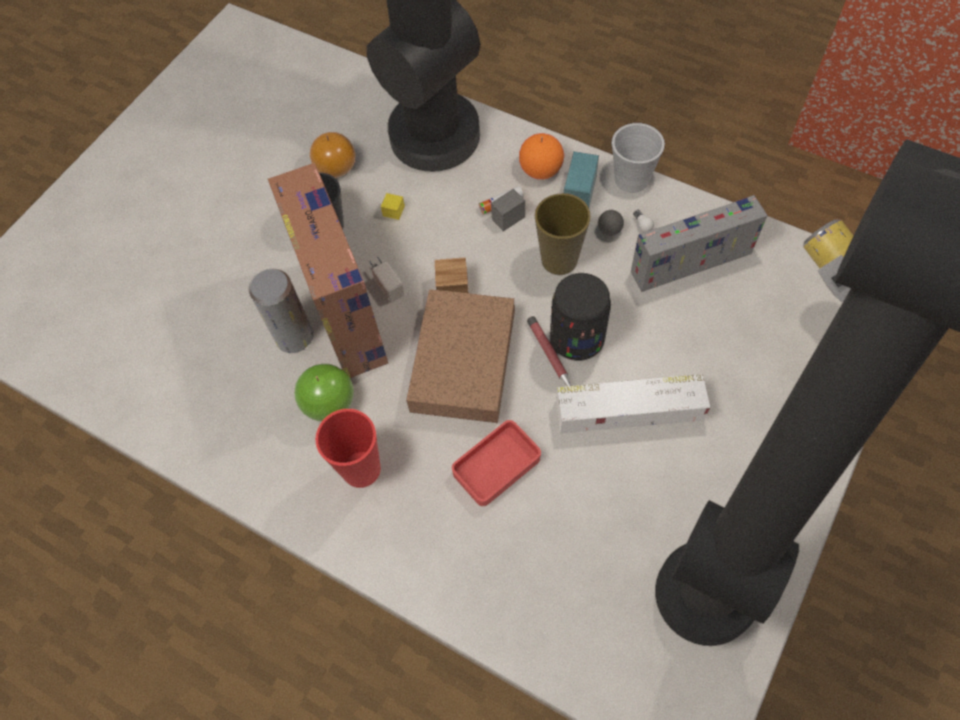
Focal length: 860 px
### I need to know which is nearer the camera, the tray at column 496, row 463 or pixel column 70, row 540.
the tray at column 496, row 463

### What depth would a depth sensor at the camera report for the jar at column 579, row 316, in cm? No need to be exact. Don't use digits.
one hundred three centimetres

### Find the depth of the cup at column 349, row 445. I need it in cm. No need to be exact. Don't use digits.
one hundred six centimetres

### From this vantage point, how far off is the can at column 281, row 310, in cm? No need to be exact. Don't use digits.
one hundred five centimetres

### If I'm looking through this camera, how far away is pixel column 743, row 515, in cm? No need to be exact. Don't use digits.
seventy-five centimetres

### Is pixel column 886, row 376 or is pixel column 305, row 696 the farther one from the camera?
pixel column 305, row 696

